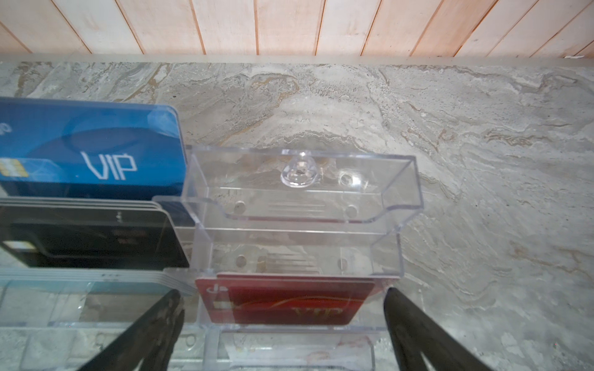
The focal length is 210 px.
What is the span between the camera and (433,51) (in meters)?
0.288

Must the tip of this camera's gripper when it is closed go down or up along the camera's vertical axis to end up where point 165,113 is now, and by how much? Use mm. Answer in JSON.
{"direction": "up", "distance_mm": 75}

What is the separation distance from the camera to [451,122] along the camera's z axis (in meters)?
0.227

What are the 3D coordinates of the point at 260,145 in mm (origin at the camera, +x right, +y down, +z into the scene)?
(-22, -33, 205)

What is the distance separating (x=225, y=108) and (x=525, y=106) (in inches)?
13.52

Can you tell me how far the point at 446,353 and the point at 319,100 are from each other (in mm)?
213

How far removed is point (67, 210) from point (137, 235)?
0.027 meters

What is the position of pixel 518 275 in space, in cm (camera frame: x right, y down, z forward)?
(19.7, 7.3, 17.4)

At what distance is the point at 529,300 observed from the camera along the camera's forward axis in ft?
0.550

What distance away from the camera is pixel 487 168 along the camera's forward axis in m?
0.209

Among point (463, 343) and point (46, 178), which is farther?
point (463, 343)

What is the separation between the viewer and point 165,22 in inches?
9.49

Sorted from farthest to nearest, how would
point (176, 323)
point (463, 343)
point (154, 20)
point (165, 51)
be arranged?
1. point (165, 51)
2. point (154, 20)
3. point (463, 343)
4. point (176, 323)

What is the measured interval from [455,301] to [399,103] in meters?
0.185

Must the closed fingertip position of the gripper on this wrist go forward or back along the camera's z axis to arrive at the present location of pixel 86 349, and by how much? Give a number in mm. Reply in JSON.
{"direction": "forward", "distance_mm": 46}

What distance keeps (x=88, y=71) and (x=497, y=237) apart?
1.430 feet

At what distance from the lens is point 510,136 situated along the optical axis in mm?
225

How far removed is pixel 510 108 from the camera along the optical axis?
239mm

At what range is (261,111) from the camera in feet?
0.720

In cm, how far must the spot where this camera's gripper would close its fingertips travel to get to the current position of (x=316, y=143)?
14.7

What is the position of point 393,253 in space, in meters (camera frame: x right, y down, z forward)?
(0.093, 0.057, 0.174)

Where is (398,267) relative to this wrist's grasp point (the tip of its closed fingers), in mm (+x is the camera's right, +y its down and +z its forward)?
(96, 15, 76)

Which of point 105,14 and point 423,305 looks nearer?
point 423,305

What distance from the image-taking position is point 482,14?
252 mm

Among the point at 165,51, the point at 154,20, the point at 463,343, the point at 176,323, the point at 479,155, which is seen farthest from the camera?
the point at 165,51

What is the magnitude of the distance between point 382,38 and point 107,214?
332 mm
